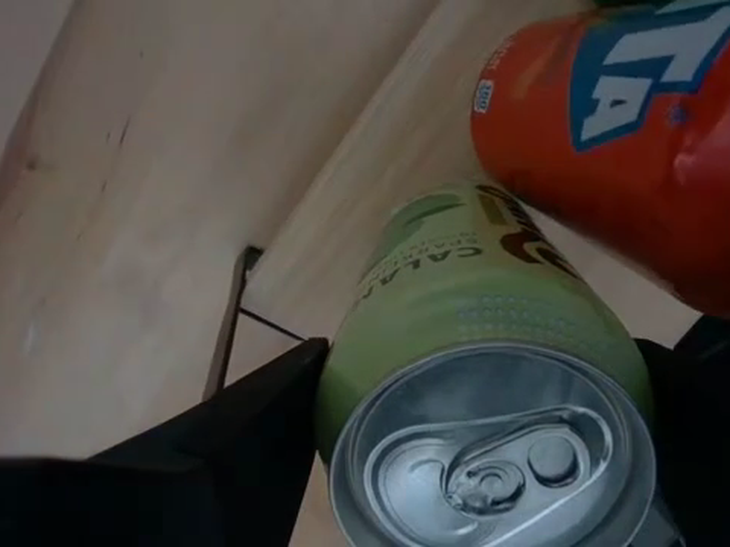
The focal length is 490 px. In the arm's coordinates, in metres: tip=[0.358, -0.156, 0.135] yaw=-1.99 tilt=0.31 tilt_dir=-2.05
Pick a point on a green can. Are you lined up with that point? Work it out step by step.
Green can: pixel (479, 397)
Spot straight below the gripper: (479, 363)
Offset right in the picture ≈ -0.011 m
Offset up in the picture ≈ 0.010 m, after correcting for the viewing angle (in raw pixels, the point is below the landing spot)
Picture right, in the arm's axes = (cos(yaw), sin(yaw)) = (cos(-1.99), sin(-1.99)) = (-0.407, -0.913)
Picture up, in the arm's axes = (-sin(yaw), cos(yaw)) = (0.913, -0.407)
Move = offset right × picture right + offset up × picture up = -0.011 × (-0.407, -0.913) + 0.010 × (0.913, -0.407) = (0.014, 0.006) m
Target = tip + move = (0.358, -0.156) + (0.014, 0.006) = (0.372, -0.150) m
Length of the move = √(0.014² + 0.006²) = 0.015 m
Lined up (within 0.02 m)? 0.015 < 0.02, so yes
